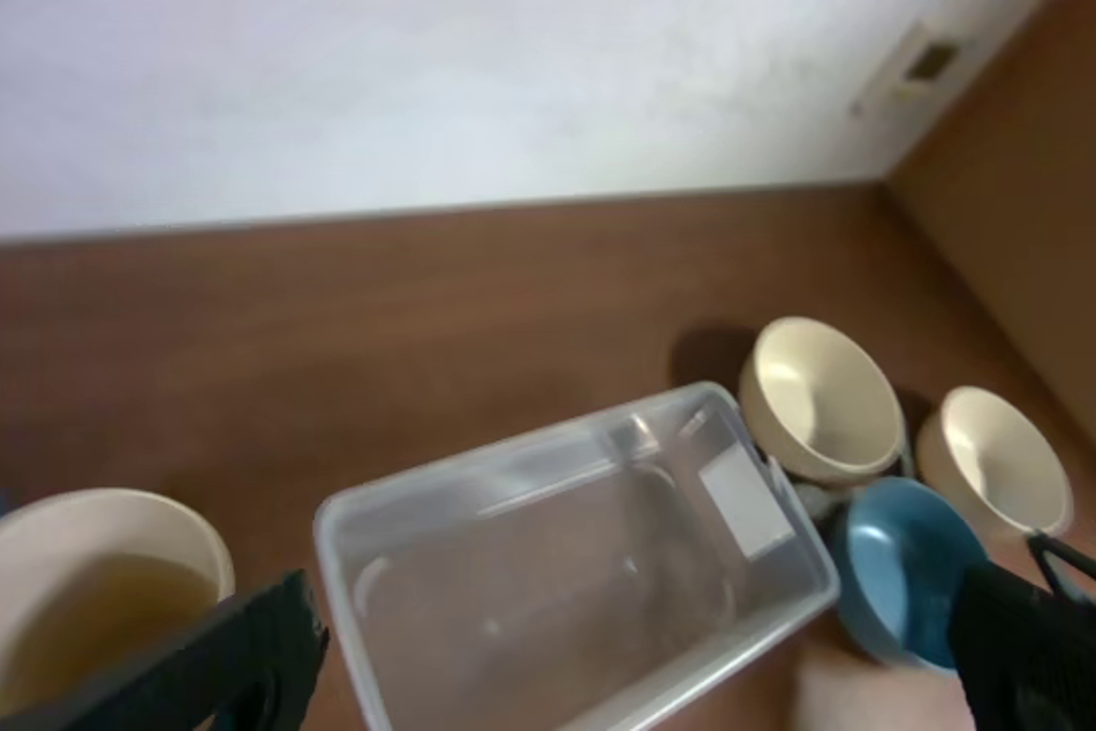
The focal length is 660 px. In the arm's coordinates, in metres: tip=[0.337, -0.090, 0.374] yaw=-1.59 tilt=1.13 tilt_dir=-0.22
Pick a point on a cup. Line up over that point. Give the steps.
Cup: at (108, 559)
Going straight down, the gripper lands: below the image
Gap right in the image ~ -0.150 m
Gap up in the image ~ 0.080 m
Image right, in the arm's axes = (cos(yaw), sin(yaw)) = (cos(-1.59), sin(-1.59)) = (-0.019, -1.000)
Image up, in the arm's axes = (-sin(yaw), cos(yaw)) = (1.000, -0.019)
Move = gap right * image right + gap up * image up = -0.150 * (-0.019, -1.000) + 0.080 * (1.000, -0.019) = (0.083, 0.148) m
Goal = tip + move = (0.337, -0.090) + (0.083, 0.148) = (0.420, 0.058) m
Distance to move = sqrt(0.083**2 + 0.148**2) = 0.170 m
Lined up already (within 0.02 m)? 0.170 >= 0.02, so no
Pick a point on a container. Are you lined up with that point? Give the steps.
Container: at (569, 569)
Going straight down, the gripper lands: below the image
Gap right in the image ~ 0.106 m
Gap up in the image ~ 0.145 m
Image right, in the arm's axes = (cos(yaw), sin(yaw)) = (cos(-1.59), sin(-1.59)) = (-0.019, -1.000)
Image up, in the arm's axes = (-sin(yaw), cos(yaw)) = (1.000, -0.019)
Move = gap right * image right + gap up * image up = 0.106 * (-0.019, -1.000) + 0.145 * (1.000, -0.019) = (0.143, -0.109) m
Goal = tip + move = (0.337, -0.090) + (0.143, -0.109) = (0.480, -0.199) m
Distance to move = sqrt(0.143**2 + (-0.109)**2) = 0.180 m
Lined up (within 0.02 m)? 0.180 >= 0.02, so no
